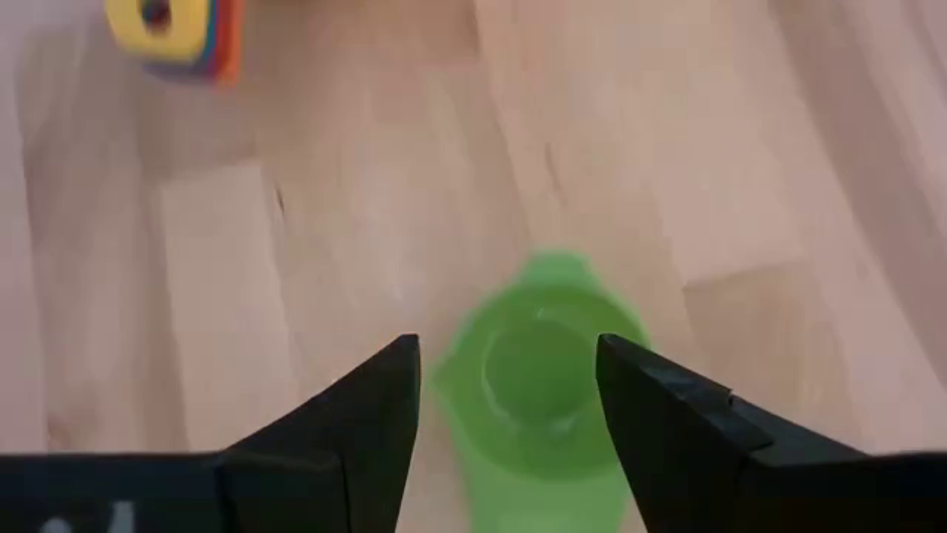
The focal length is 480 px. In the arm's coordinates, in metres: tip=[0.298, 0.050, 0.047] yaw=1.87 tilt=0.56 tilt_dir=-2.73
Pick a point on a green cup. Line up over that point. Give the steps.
Green cup: at (540, 378)
Going straight down, the gripper lands at: (512, 355)
Error right in the image ≈ 0.009 m
Error up in the image ≈ -0.007 m
Image right, in the arm's axes = (cos(yaw), sin(yaw)) = (cos(1.87), sin(1.87)) = (-0.295, 0.956)
Image up, in the arm's axes = (-sin(yaw), cos(yaw)) = (-0.956, -0.295)
Move = error right × image right + error up × image up = 0.009 × (-0.295, 0.956) + (-0.007) × (-0.956, -0.295) = (0.004, 0.011) m
New position = tip + move = (0.298, 0.050) + (0.004, 0.011) = (0.302, 0.061) m
Length of the move = √(0.004² + 0.011²) = 0.012 m
Lined up already (within 0.02 m)? 0.012 < 0.02, so yes
